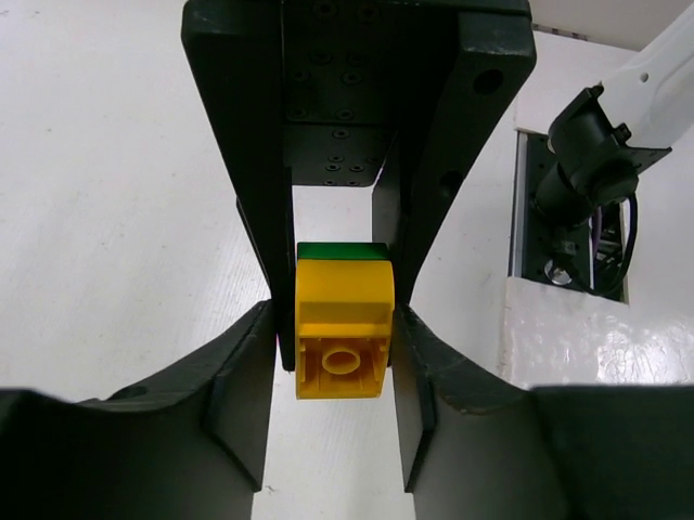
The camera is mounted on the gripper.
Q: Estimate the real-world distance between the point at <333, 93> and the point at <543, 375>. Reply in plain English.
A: In the real scene, the point at <333, 93> and the point at <543, 375> are separated by 373 millimetres, point to point.
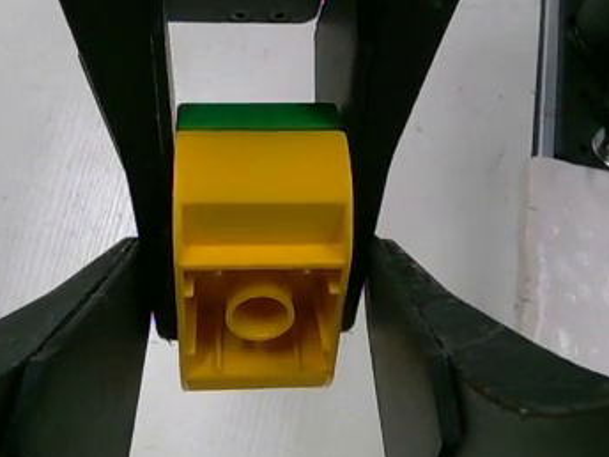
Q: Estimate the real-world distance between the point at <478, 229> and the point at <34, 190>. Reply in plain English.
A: In the real scene, the point at <478, 229> and the point at <34, 190> are separated by 265 millimetres, point to point.
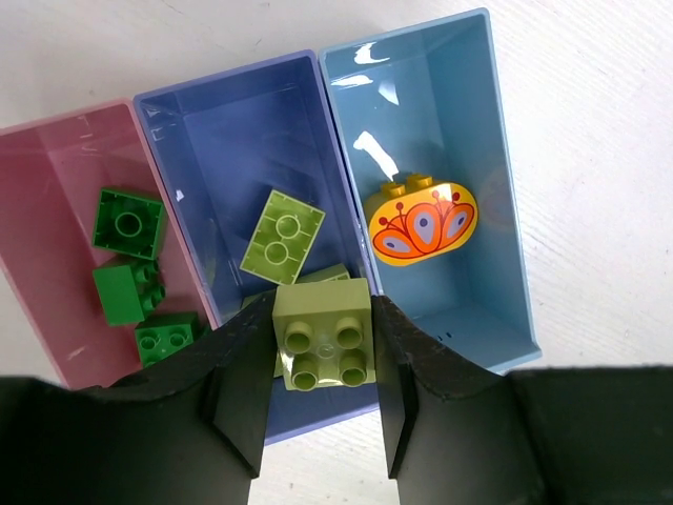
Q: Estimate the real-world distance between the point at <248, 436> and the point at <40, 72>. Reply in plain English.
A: In the real scene, the point at <248, 436> and the point at <40, 72> are separated by 224 millimetres, point to point.
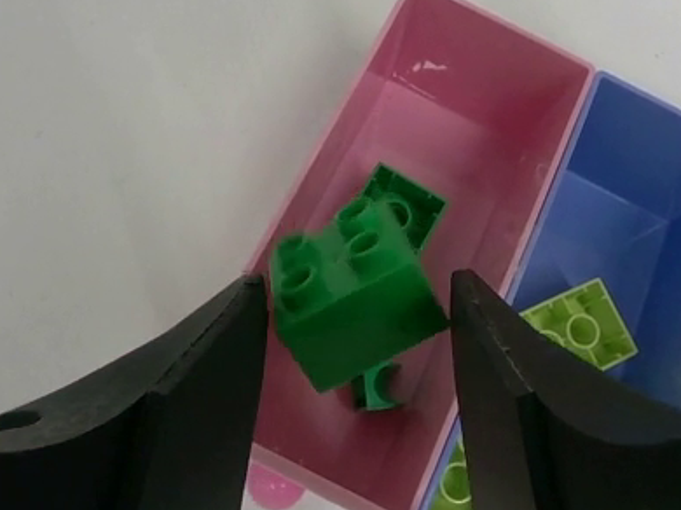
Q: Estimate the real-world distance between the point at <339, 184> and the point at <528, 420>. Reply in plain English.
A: In the real scene, the point at <339, 184> and the point at <528, 420> are separated by 217 millimetres, point to point.
